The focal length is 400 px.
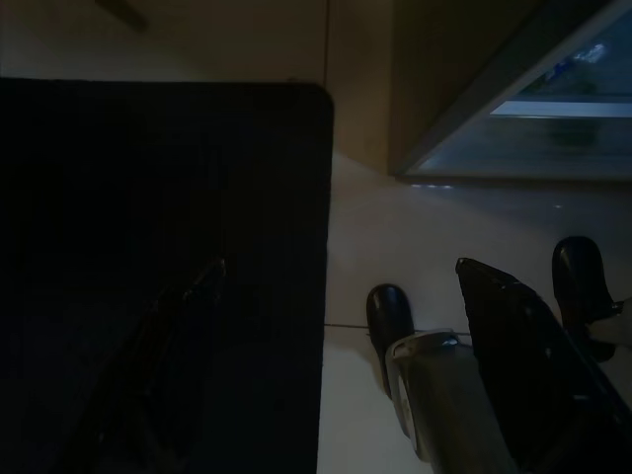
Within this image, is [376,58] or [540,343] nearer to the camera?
[540,343]

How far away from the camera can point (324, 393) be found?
0.626 m

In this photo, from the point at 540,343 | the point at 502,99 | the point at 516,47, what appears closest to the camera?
the point at 540,343

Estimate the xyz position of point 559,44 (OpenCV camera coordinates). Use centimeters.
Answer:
(11.5, -9.1, 18.8)

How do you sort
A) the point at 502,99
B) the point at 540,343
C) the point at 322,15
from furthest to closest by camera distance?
the point at 322,15, the point at 502,99, the point at 540,343

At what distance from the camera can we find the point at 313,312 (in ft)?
2.067

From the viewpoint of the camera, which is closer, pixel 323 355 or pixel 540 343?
pixel 540 343

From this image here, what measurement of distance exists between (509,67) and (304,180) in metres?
0.441

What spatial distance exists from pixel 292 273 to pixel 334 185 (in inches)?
6.09

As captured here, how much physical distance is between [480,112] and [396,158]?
277 mm

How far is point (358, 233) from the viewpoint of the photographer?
63.3cm

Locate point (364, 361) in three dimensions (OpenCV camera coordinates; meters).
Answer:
(0.074, 0.198, 0.627)

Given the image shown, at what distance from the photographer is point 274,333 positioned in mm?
631

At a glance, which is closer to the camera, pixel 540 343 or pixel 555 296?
pixel 540 343

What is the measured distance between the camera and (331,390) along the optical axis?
0.627 m

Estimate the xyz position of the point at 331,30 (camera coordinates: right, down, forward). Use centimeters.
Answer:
(2.2, -34.0, 65.2)

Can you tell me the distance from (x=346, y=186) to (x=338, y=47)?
0.229m

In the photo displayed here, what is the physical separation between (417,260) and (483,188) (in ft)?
0.508

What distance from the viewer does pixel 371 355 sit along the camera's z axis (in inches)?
24.68

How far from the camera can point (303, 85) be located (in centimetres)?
64.7

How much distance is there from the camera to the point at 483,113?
30.0 cm

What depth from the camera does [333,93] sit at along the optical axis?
2.115 ft

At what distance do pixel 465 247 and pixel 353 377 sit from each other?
27.1 cm
